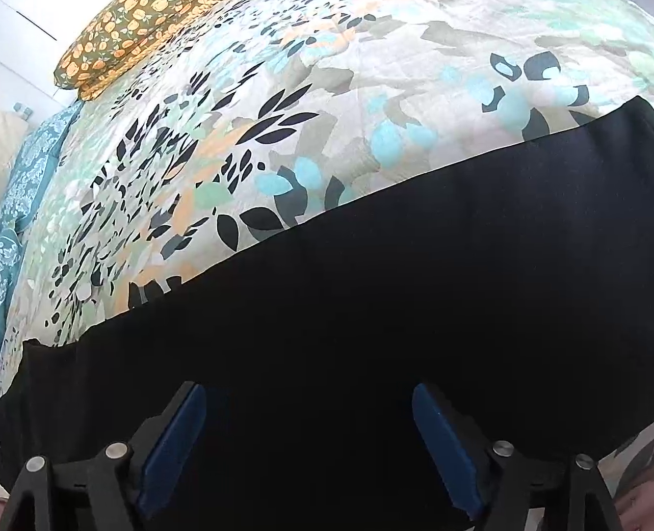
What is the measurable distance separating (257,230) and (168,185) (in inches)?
6.27

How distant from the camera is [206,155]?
0.892ft

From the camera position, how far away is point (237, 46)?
37.4 centimetres

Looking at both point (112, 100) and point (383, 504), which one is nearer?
point (383, 504)

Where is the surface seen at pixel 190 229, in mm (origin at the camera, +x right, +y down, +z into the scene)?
(-105, -30, 226)

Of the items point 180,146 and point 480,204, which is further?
point 180,146

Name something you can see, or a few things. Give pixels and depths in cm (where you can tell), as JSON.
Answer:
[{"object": "whole floral bedspread", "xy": [302, 120], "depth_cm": 22.7}, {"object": "orange-patterned pillow", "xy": [160, 6]}]

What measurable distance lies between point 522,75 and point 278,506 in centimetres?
30.0

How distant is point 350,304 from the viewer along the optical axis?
13.7 cm

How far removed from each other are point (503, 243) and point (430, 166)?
6.3 centimetres

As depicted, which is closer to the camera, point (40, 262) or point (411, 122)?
point (411, 122)

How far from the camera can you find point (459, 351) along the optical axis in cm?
11.1

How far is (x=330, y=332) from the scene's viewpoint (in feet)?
0.444

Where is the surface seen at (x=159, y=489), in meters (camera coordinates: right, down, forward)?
(-0.039, 0.052, 0.052)

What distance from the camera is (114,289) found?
0.249 meters

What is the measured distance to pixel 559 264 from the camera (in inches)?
4.12

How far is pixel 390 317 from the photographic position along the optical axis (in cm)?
12.8

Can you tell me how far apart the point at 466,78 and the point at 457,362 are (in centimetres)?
19.2
